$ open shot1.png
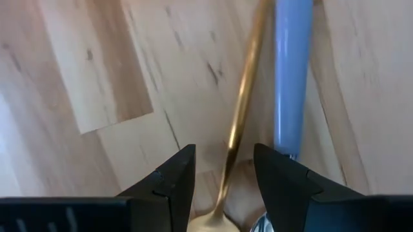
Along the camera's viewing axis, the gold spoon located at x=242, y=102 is 11 centimetres out.
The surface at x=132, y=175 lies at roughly 12 centimetres from the camera.
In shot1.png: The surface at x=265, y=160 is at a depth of 9 centimetres.
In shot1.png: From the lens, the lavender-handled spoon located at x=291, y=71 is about 10 centimetres away.
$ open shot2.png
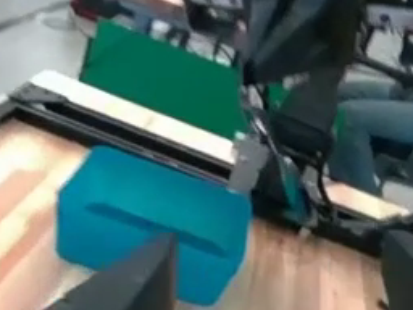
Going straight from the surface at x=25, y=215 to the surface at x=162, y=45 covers 118 centimetres.
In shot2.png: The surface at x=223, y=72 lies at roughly 163 centimetres from the camera.
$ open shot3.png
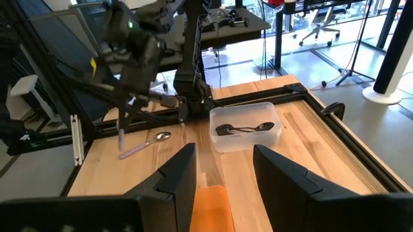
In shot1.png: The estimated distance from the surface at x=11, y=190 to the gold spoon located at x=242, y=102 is 14 centimetres.
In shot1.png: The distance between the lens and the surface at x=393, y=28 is 11 centimetres.
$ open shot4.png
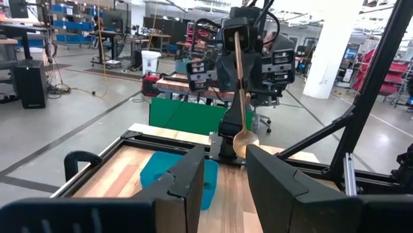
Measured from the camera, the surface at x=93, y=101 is 357 centimetres away.
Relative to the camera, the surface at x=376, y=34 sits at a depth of 516 centimetres.
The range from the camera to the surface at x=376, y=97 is 58 centimetres.
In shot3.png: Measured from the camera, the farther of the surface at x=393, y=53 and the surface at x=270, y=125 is the surface at x=393, y=53.
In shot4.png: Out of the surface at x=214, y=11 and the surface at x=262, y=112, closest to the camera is the surface at x=262, y=112.
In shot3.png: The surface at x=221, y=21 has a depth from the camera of 106 centimetres.
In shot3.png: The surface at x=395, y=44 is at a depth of 169 centimetres.
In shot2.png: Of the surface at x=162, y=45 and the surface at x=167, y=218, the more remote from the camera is the surface at x=162, y=45.
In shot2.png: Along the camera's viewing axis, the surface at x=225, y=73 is 163 centimetres out.
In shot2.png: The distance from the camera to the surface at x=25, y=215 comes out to 55 centimetres.
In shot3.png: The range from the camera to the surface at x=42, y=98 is 148 centimetres.
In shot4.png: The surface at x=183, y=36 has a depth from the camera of 520 centimetres.
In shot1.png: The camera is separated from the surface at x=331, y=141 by 11 centimetres.
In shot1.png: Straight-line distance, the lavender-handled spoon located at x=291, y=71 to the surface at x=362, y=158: 6 centimetres.
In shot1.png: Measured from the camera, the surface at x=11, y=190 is 12 centimetres away.
